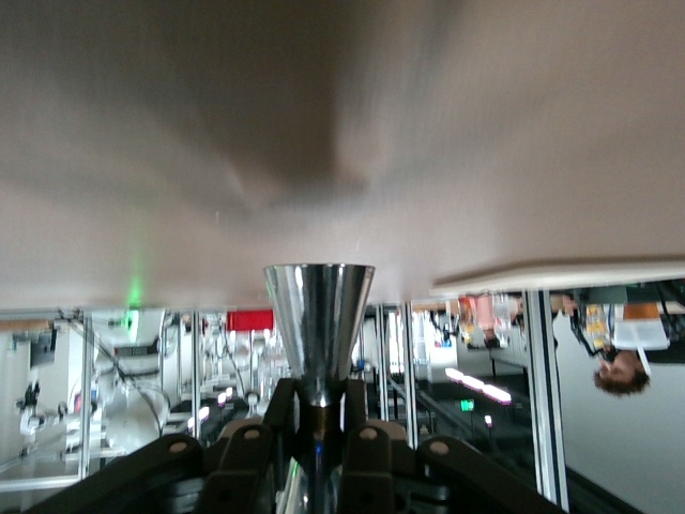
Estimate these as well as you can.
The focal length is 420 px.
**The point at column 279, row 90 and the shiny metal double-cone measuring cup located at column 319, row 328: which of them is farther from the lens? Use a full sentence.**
Between the point at column 279, row 90 and the shiny metal double-cone measuring cup located at column 319, row 328, the one lying at greater depth is the shiny metal double-cone measuring cup located at column 319, row 328.

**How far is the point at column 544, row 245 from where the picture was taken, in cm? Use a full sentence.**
Looking through the camera, the point at column 544, row 245 is about 29.3 centimetres away.

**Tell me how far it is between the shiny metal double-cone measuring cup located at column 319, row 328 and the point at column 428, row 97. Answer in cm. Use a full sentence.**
In the real scene, the shiny metal double-cone measuring cup located at column 319, row 328 and the point at column 428, row 97 are separated by 7.9 centimetres, point to point.

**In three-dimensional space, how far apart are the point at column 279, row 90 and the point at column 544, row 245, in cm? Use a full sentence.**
Going straight from the point at column 279, row 90 to the point at column 544, row 245 covers 26.6 centimetres.

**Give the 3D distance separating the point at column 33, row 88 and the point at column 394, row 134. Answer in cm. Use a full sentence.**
A straight line from the point at column 33, row 88 to the point at column 394, row 134 would be 6.9 centimetres long.

